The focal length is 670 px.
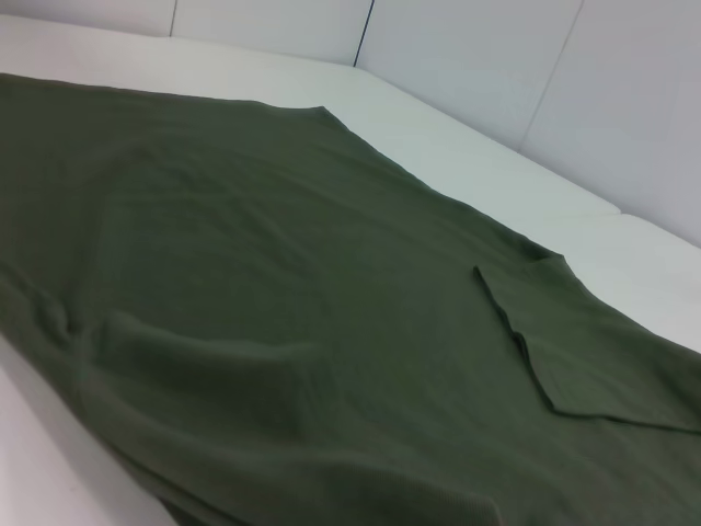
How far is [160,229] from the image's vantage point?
45.3 centimetres

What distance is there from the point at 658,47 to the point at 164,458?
32.70 inches

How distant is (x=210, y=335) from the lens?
0.362 meters

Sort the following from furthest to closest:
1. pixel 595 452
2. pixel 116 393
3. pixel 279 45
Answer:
pixel 279 45, pixel 595 452, pixel 116 393

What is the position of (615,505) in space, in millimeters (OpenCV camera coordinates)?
(136, 120, 339)

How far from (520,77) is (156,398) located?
2.789 feet

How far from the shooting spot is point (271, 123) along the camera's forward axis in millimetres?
747

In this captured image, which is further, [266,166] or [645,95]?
[645,95]

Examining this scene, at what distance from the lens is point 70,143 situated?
1.747 feet

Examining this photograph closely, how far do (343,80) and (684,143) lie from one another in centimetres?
50.8

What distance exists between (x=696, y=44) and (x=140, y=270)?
2.460 ft

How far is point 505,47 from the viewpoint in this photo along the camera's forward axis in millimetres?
1012

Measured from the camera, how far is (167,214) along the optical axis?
1.559 feet

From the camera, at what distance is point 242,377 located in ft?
1.108

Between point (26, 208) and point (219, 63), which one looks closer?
point (26, 208)

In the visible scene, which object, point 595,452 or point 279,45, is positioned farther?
point 279,45

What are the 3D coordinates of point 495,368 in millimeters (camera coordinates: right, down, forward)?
(96, 64, 422)

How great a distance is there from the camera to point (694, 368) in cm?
49.2

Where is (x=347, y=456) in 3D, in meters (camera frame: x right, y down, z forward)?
(0.002, 0.088, 0.310)

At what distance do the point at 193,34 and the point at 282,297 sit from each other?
0.695 metres

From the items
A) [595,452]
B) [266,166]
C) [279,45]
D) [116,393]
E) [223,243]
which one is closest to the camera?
[116,393]

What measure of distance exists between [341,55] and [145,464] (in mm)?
1017

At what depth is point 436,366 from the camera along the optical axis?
0.404m
